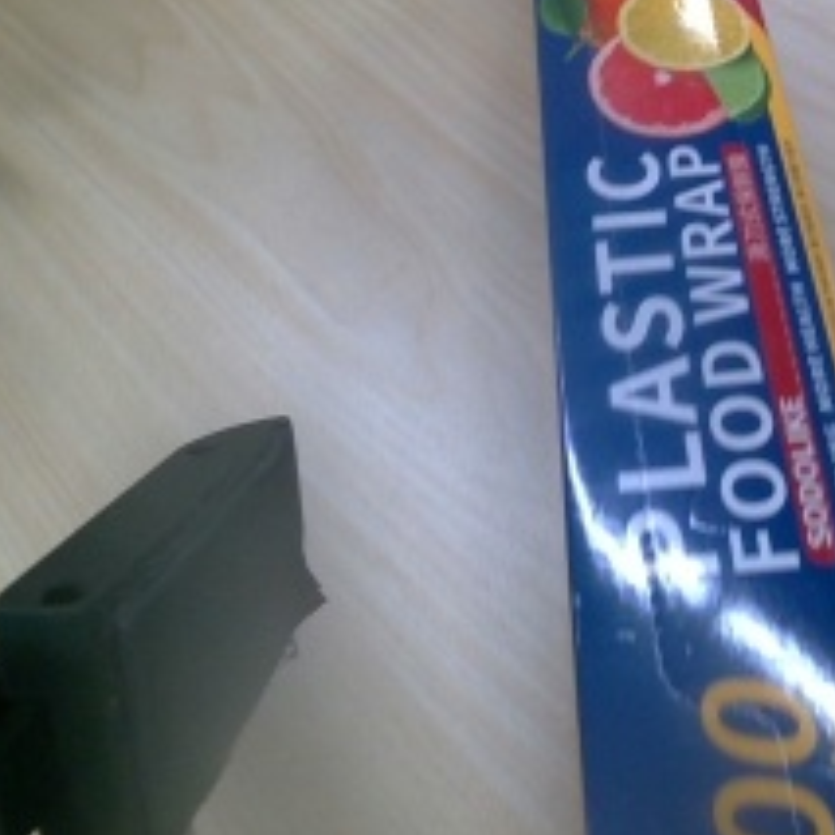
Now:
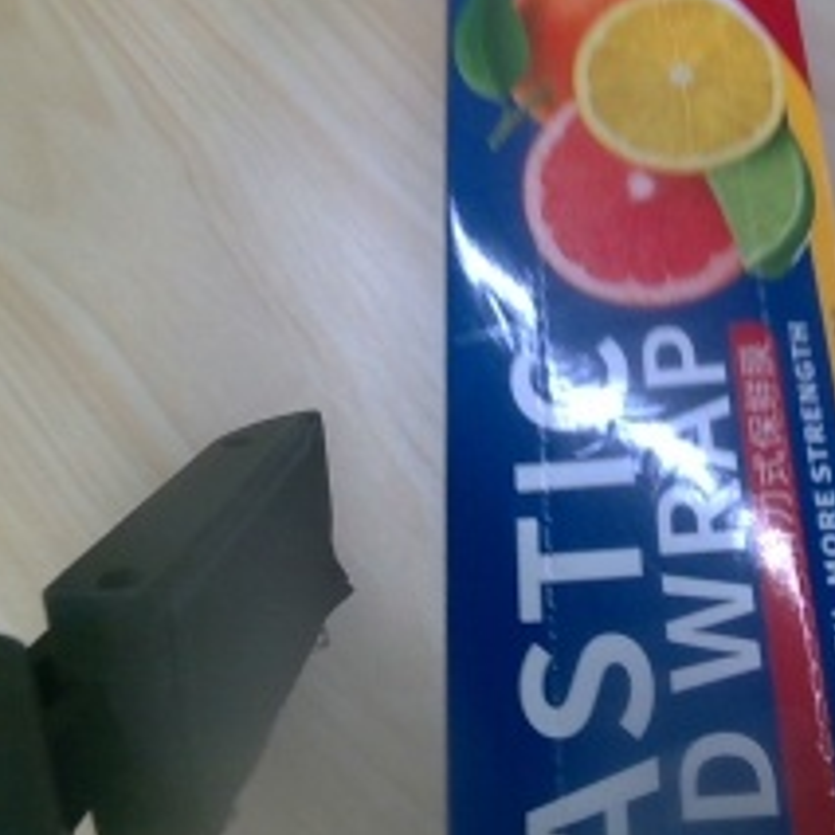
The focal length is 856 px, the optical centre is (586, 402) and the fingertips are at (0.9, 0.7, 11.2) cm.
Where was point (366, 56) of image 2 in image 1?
[449, 68]
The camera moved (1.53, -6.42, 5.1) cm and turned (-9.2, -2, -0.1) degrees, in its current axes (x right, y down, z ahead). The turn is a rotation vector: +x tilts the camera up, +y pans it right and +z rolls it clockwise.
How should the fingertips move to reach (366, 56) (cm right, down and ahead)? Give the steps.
Match in image 1: (449, 68)
Lens distortion: small
With the camera's turn undone = (449, 68) rotated by (9.2, 2, 0.1) degrees = (470, -100)
Shift in y = -100 - 56 = -156 px
Pixels from centre = -100 - 402 = -502 px
Depth = (focal length · move down - pixels from centre · move ahead) / shift = (856 · (-6.42) - (-502) · 5.1) / (-156) = (-5495.52 - (-2560.2)) / (-156) = -2935.32 / (-156) = 18.8 cm
Right of the camera = (x - centre x) · depth / focal length = (366 - 586) · 18.8 / 856 = -4.8 cm
Down from the camera = (y - centre y) · depth / focal length = (56 - 402) · 18.8 / 856 = -7.6 cm
From the fingertips = (right, down, depth) - fingertips = (-4.8, -7.6, 18.8) - (0.9, 0.7, 11.2) = (-5.7, -8.3, 7.6) cm
Between the fingers? no
